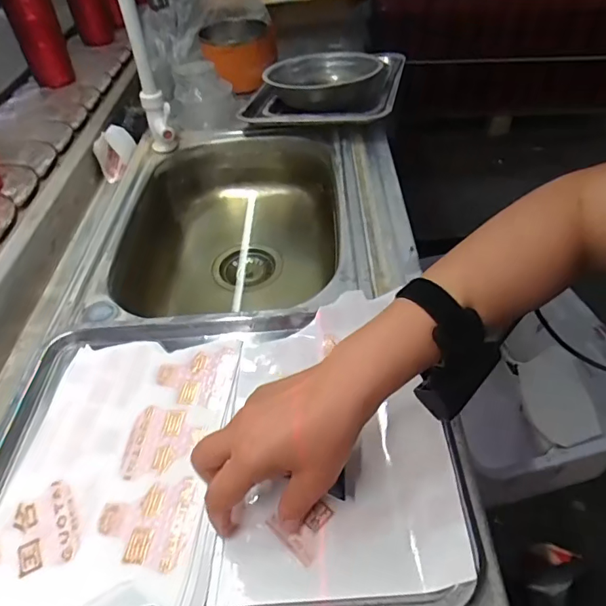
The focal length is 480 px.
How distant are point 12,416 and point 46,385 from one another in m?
0.04

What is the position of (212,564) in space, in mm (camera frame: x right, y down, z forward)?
(-65, 190, 351)

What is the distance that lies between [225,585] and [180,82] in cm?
77.5

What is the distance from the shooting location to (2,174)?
0.74 m

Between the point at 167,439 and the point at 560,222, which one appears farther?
the point at 167,439

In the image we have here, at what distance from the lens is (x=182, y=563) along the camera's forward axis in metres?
0.35

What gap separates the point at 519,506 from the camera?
1033 millimetres

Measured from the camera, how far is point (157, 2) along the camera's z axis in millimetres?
559

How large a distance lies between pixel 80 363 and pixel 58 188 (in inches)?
12.52

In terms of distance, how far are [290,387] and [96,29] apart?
1162 mm

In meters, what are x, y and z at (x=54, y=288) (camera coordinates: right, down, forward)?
(-0.319, -0.018, 0.641)

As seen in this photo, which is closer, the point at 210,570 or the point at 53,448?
the point at 210,570

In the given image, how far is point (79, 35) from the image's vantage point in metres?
1.18

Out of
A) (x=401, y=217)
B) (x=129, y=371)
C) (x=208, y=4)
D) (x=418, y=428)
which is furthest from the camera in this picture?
(x=208, y=4)

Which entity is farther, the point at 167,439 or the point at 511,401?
the point at 511,401

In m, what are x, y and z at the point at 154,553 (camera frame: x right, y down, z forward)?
(-0.109, 0.185, 0.360)

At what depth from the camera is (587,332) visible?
1.03m

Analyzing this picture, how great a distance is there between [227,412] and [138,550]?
0.13 metres

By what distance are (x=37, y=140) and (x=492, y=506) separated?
1.13 m

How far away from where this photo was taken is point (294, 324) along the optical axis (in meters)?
0.50

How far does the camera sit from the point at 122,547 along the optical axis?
14.39 inches

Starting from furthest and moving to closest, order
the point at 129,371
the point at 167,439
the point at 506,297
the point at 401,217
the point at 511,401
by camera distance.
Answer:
the point at 511,401 > the point at 401,217 > the point at 129,371 > the point at 167,439 > the point at 506,297

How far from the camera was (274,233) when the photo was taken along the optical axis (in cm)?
77.1
